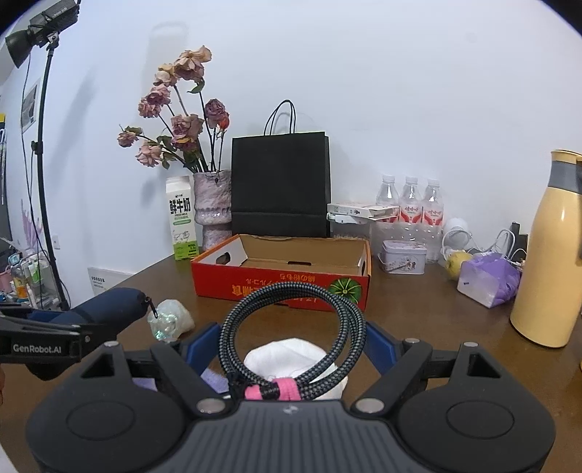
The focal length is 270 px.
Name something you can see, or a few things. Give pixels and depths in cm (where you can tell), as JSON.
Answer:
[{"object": "coiled grey braided cable", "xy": [291, 327]}, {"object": "yellow thermos", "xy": [545, 254]}, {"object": "shiny wrapped ball", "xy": [168, 318], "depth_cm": 35.1}, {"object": "red box", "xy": [267, 273], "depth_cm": 45.5}, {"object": "purple cloth", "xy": [214, 380]}]

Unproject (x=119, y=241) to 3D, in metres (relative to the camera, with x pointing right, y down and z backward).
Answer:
(-0.760, -0.096, -1.023)

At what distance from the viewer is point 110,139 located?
0.876 m

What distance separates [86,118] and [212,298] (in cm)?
118.6

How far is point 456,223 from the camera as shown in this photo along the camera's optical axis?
1.982 feet

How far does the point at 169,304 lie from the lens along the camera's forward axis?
0.371m

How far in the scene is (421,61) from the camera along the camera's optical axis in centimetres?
53.0

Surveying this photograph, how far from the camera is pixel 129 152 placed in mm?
871

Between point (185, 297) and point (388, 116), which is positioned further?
point (388, 116)

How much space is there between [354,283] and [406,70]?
2.023 feet

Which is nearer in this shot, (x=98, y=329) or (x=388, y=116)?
(x=98, y=329)

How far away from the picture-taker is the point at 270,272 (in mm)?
453

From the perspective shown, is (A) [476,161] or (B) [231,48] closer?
(A) [476,161]

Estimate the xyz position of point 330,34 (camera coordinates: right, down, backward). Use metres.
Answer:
(0.114, -0.657, -0.568)

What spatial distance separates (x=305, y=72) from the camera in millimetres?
632

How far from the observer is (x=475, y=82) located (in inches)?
19.68

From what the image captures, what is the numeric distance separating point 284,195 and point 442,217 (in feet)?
1.364

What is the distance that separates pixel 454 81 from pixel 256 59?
585 mm
